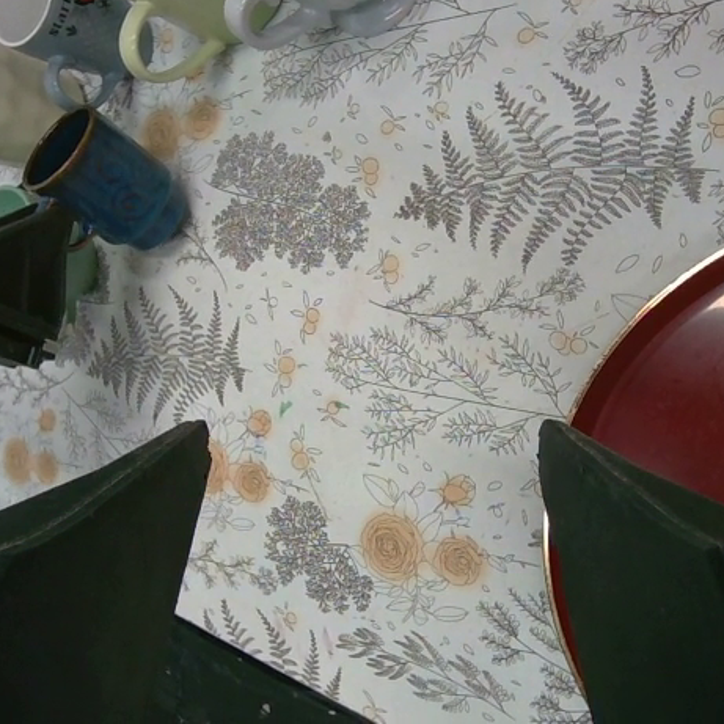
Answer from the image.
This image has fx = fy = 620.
**How wide is the blue mug at <85, 165>, so I know how far to open the claw? A rough figure will do. Don't use digits.**
Six centimetres.

